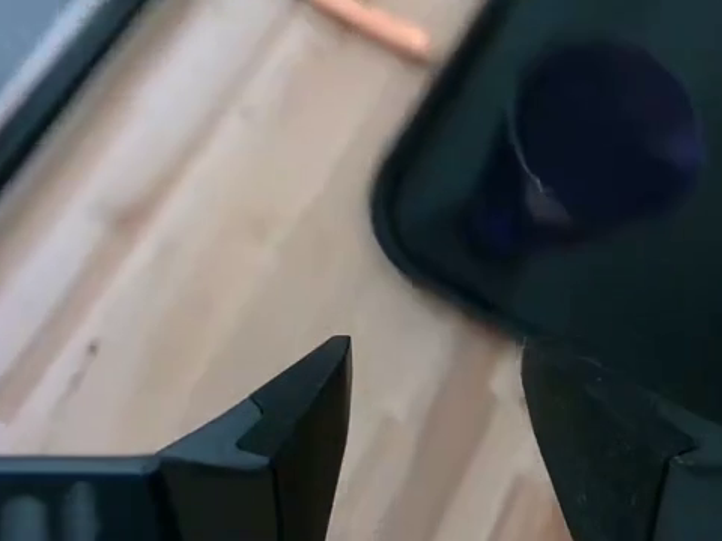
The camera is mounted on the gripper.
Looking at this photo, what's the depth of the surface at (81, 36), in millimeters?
369 mm.

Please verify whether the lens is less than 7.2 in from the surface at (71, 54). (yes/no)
No.

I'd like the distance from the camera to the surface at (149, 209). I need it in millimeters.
360 mm.

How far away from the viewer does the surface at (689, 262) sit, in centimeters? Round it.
36 cm.

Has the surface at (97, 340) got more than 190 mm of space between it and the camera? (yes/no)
Yes.

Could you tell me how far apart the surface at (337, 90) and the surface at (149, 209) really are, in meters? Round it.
0.17 m.

